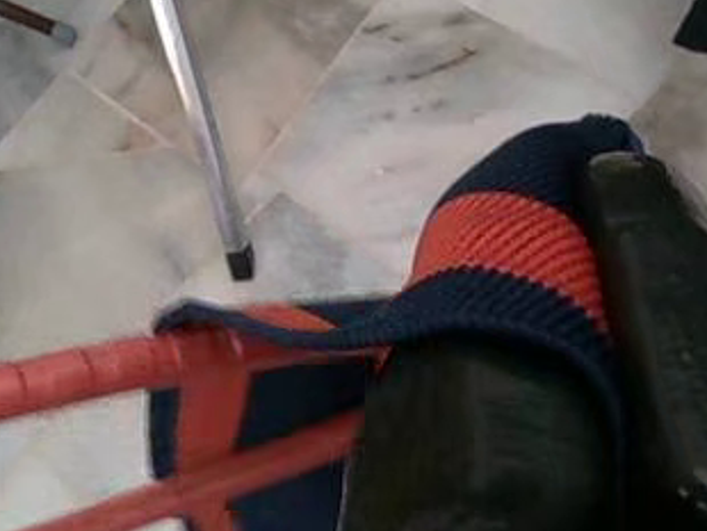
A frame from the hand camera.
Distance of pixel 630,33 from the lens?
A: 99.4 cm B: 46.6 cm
A

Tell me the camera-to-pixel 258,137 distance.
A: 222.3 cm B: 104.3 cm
B

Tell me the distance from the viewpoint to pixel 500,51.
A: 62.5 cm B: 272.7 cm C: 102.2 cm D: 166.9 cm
C

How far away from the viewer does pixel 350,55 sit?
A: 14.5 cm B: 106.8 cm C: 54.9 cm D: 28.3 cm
B

